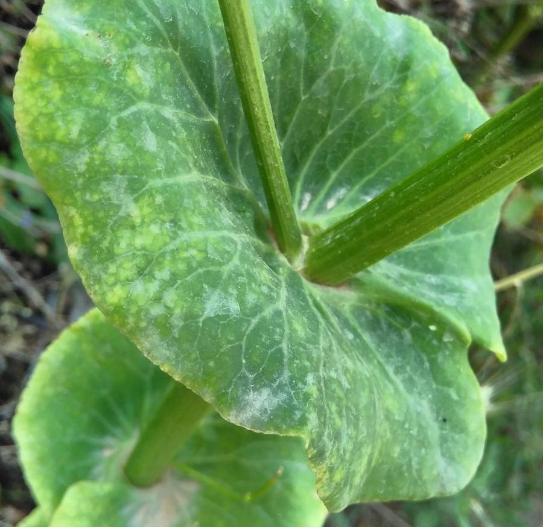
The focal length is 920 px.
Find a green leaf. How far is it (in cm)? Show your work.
Position in the image: (105, 430)
Edge pixels: (23, 397), (323, 520)
Size in the image = sqrt((323 - 23)^2 + (520 - 397)^2) = 324 px
Physical size ≈ 6.8 cm
Distance = focal length * physical size / size in the image = 920 * 6.8 / 324 = 19.3 cm
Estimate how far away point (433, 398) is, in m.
0.16
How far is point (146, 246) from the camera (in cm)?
12.8
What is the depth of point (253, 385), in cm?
13.0
